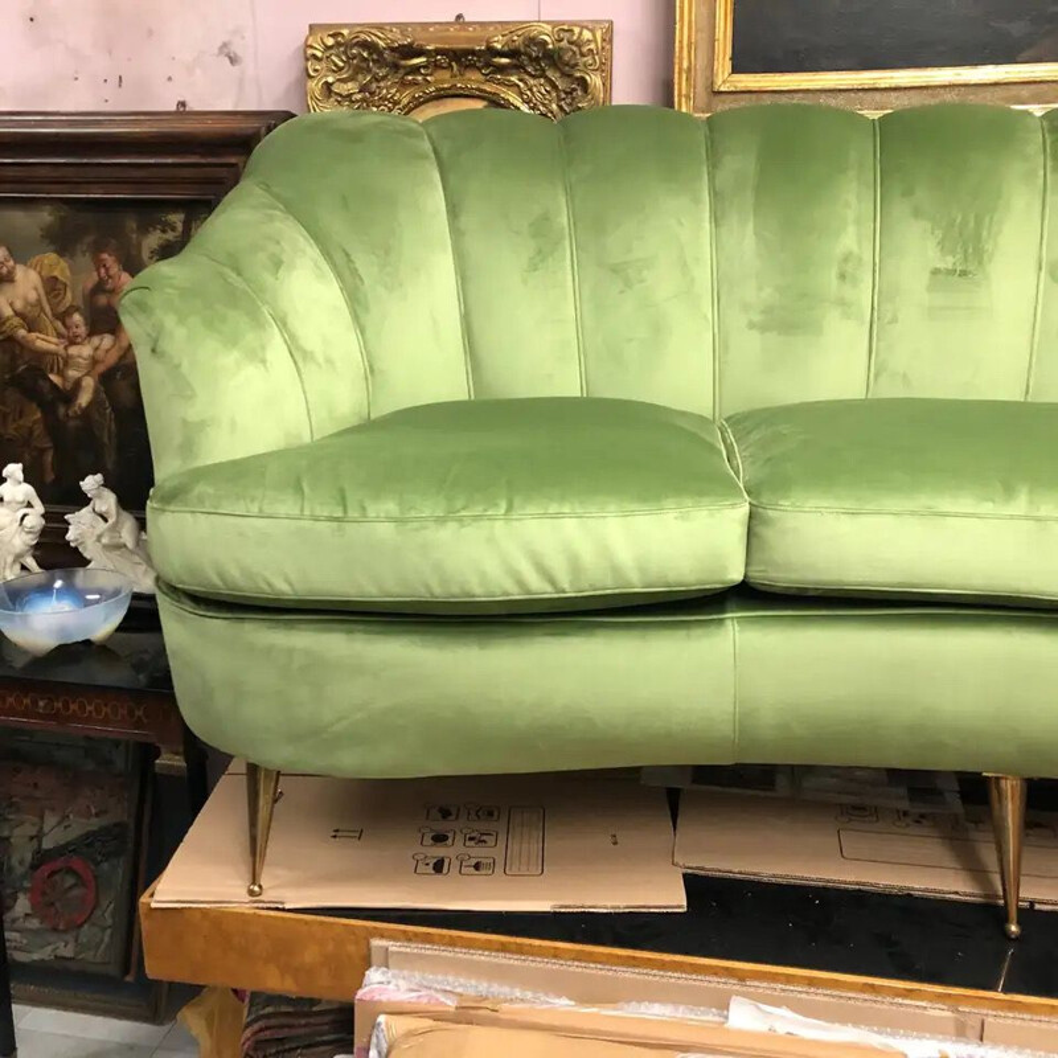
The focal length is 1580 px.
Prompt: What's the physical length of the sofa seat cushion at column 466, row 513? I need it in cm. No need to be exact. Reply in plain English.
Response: The object referred to as the sofa seat cushion at column 466, row 513 is roughly 60 cm long.

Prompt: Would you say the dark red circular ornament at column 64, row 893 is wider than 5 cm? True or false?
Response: true

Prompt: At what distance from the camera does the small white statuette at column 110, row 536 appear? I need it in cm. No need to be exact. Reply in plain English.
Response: The small white statuette at column 110, row 536 appears at a camera distance of 215 cm.

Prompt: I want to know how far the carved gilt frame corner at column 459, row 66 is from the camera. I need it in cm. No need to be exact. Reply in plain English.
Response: The carved gilt frame corner at column 459, row 66 lies at roughly 223 cm from the camera.

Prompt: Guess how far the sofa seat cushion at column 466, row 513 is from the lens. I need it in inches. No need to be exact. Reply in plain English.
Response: The estimated depth of the sofa seat cushion at column 466, row 513 from the camera is 62 in.

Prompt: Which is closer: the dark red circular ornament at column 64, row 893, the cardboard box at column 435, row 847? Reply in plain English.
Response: Comparing the dark red circular ornament at column 64, row 893 with the cardboard box at column 435, row 847, the nearer to the camera is the cardboard box.

